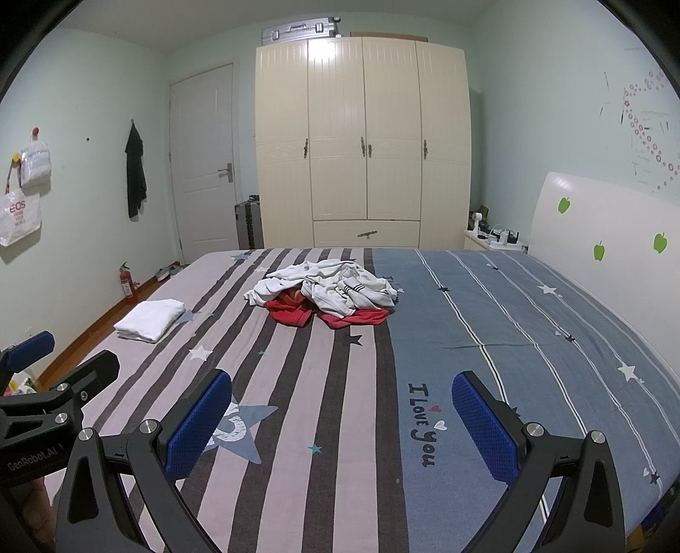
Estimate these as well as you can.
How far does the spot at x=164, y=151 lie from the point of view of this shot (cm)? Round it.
204
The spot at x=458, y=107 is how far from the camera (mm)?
1463
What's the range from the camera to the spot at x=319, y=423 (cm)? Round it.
43
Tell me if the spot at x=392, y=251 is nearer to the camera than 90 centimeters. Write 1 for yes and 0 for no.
0
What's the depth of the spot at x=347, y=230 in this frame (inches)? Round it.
75
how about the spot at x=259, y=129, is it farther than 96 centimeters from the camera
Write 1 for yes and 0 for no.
1
